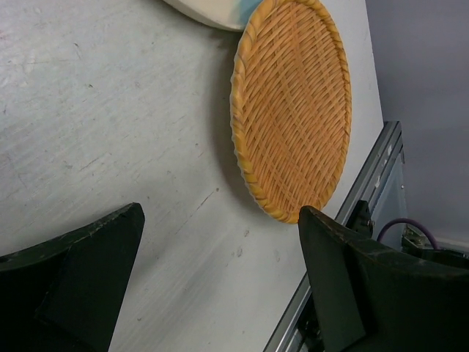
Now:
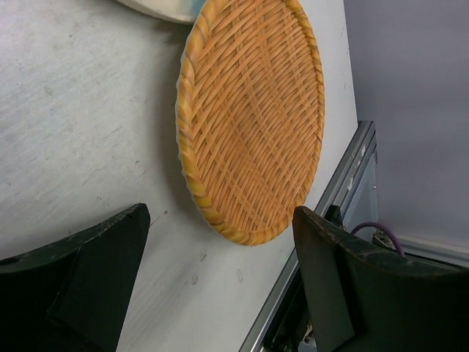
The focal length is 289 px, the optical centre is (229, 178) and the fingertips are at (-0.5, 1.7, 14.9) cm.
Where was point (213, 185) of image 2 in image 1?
[257, 166]
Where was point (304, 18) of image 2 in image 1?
[331, 24]
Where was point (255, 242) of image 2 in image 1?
[292, 221]
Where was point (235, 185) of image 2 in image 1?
[274, 169]
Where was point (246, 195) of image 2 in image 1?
[283, 179]
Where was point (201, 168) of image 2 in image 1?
[249, 149]
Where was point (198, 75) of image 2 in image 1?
[247, 72]
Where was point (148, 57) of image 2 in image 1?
[205, 59]
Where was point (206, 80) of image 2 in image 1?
[252, 77]
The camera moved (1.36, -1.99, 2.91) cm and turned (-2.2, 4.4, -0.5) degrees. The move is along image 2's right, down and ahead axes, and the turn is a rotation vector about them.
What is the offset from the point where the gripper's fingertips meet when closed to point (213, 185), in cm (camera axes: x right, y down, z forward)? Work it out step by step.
Same point in image 1: (257, 166)
Lens distortion: small
Without the rotation = (257, 166) rotated by (2.2, -4.4, 0.5) degrees = (235, 155)
Parallax in y = 155 − 185 = -30 px
Pixels from centre = 155 − 178 = -23 px
Depth = (focal length × move down − pixels from centre × move ahead) ÷ parallax = (289 × (-1.99) − (-23) × 2.91) ÷ (-30) = (-575.11 − (-66.93)) ÷ (-30) = -508.18 ÷ (-30) = 16.9 cm
Right of the camera = (x − centre x) × depth ÷ focal length = (213 − 229) × 16.9 ÷ 289 = -0.9 cm
Down from the camera = (y − centre y) × depth ÷ focal length = (185 − 178) × 16.9 ÷ 289 = 0.4 cm
Offset = (right, down, depth) − fingertips = (-0.9, 0.4, 16.9) − (-0.5, 1.7, 14.9) = (-0.4, -1.3, 2.0) cm
Would closing now pinch that exact spot? no
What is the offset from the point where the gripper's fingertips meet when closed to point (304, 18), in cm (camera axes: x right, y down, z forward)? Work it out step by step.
Same point in image 1: (331, 24)
Lens distortion: small
Without the rotation = (331, 24) rotated by (2.2, -4.4, 0.5) degrees = (310, 14)
Parallax in x = 310 − 304 = 6 px, too small to triangulate
Estimated depth ≈ 21.6 cm
Right of the camera ≈ 5.7 cm
Down from the camera ≈ -12.1 cm
Offset = (right, down, depth) − fingertips = (5.7, -12.1, 21.6) − (-0.5, 1.7, 14.9) = (6.2, -13.8, 6.7) cm
Would closing now pinch that exact spot? no
